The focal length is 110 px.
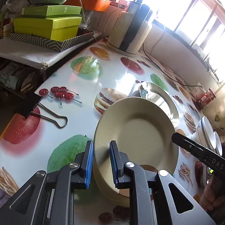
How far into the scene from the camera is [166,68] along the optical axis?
0.56 m

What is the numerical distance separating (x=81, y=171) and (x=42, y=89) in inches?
7.00

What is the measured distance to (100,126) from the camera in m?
0.12

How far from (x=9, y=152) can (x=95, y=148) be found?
132 millimetres

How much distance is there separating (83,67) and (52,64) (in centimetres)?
9.5

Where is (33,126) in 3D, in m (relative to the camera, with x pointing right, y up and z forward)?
(-0.122, -0.021, 0.135)

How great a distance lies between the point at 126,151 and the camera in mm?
134

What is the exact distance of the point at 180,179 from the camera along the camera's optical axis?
18.5cm

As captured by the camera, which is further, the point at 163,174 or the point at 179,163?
the point at 179,163

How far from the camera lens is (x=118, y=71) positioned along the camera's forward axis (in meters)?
0.30

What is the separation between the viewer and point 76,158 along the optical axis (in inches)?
3.30

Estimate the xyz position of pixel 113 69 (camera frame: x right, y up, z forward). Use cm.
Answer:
(0.4, 12.2, 29.5)

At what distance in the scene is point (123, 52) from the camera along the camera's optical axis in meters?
0.39

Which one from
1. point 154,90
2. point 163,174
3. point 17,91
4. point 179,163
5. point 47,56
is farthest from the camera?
point 17,91

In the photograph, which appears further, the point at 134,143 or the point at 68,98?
the point at 68,98

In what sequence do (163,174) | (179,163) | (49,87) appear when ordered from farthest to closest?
(179,163) > (49,87) > (163,174)

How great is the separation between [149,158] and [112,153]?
7.7 cm

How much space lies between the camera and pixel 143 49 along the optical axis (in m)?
0.56

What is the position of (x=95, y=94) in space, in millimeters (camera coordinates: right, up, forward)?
(-34, 36, 219)

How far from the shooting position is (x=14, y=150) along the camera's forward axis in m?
0.10

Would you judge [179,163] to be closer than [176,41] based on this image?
Yes

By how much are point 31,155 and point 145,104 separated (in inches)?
7.45

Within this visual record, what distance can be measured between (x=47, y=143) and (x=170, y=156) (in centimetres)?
19.4
